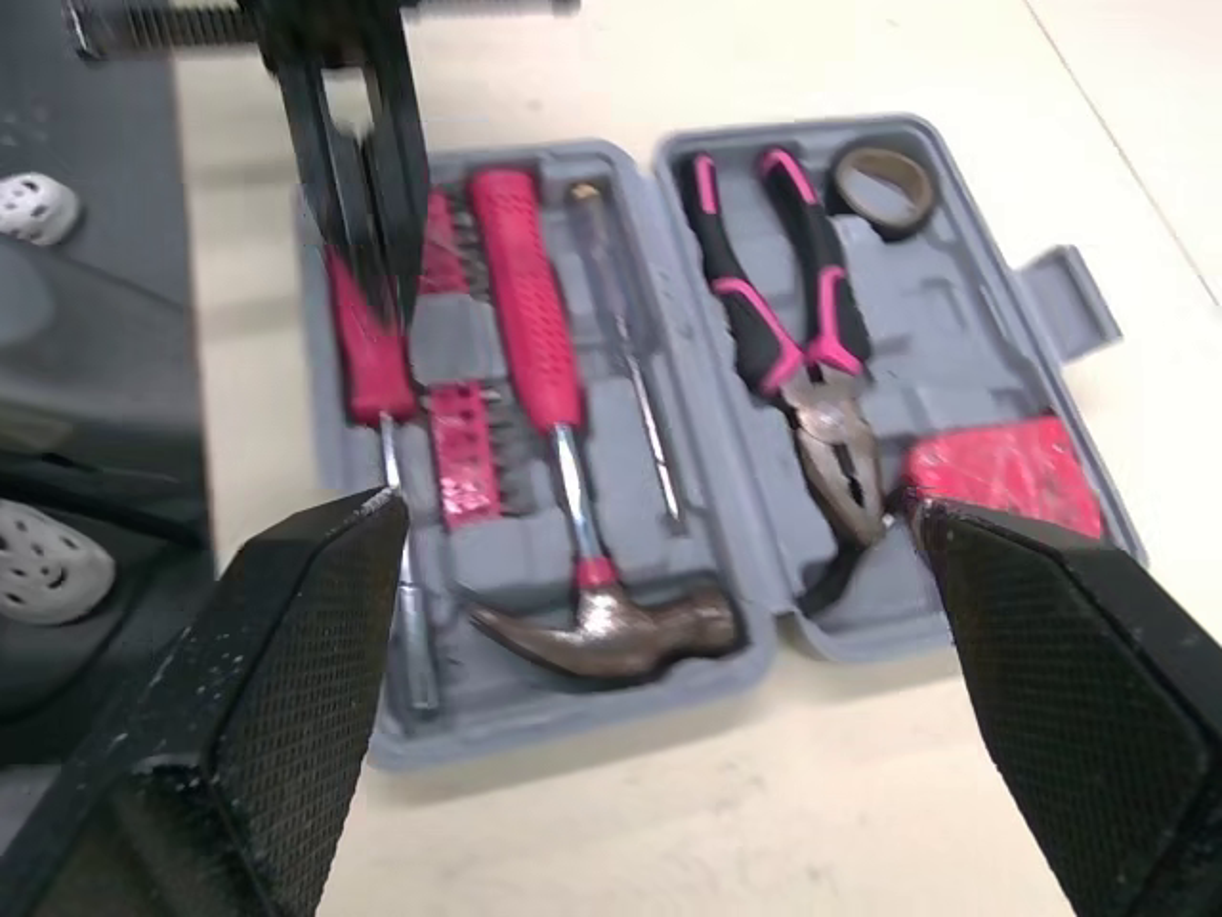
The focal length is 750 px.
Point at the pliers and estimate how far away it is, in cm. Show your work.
Pixel: (808, 381)
Edge pixels: (735, 365), (863, 322)
Size in pixels = √((863 − 735)² + (365 − 322)²) = 135 px
Actual size ≈ 4.9 cm
Distance from the camera = focal length × actual size / size in pixels = 750 × 4.9 / 135 = 27.2 cm
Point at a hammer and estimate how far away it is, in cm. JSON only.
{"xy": [617, 639], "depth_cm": 21.3}
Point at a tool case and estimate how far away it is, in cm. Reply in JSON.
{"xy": [974, 335], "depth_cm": 27.2}
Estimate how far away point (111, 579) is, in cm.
81.9
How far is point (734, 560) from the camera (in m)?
0.223
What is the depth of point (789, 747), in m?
0.221
